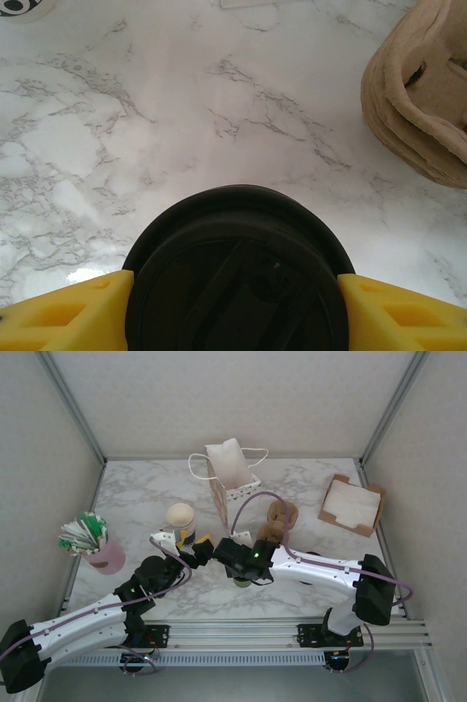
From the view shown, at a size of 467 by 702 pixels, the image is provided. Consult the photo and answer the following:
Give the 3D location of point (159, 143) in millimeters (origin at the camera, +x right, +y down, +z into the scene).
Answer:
(-54, -25, 214)

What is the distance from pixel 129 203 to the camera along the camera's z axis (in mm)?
212

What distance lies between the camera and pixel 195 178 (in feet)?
0.70

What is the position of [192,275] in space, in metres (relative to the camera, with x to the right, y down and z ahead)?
(-0.012, 0.028, 0.083)

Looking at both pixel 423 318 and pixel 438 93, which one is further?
pixel 438 93

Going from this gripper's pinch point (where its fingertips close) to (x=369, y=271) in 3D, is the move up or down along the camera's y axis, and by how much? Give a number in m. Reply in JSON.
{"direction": "down", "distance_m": 0.033}

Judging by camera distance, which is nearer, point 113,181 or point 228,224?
point 228,224

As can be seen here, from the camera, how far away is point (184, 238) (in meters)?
0.08

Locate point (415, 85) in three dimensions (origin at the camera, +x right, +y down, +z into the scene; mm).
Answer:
(117, -59, 182)

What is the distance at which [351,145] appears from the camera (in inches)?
8.45

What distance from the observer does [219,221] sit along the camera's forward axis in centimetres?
8.0

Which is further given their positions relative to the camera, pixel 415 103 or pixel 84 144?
pixel 84 144

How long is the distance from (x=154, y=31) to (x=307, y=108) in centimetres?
12.9

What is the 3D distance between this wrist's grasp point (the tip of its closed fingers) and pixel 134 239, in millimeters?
139

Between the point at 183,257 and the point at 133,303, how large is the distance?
2.0 centimetres

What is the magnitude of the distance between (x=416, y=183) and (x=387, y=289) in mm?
169

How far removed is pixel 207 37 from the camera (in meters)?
0.22

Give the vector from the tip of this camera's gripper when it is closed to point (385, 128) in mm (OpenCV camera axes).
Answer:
(86, -64, 69)

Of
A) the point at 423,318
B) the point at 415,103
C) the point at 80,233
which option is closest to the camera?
the point at 423,318

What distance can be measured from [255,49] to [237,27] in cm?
2.2

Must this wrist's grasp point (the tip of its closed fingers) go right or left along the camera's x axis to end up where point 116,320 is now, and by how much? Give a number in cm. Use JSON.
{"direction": "left", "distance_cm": 3.4}

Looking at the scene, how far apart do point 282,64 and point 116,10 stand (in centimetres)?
13.3

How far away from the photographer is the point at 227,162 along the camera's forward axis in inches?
8.41

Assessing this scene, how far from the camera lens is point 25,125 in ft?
0.70

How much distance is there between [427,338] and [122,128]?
0.21 meters

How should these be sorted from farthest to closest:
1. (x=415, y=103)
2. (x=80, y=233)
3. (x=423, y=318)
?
(x=80, y=233), (x=415, y=103), (x=423, y=318)

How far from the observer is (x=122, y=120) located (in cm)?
21.4
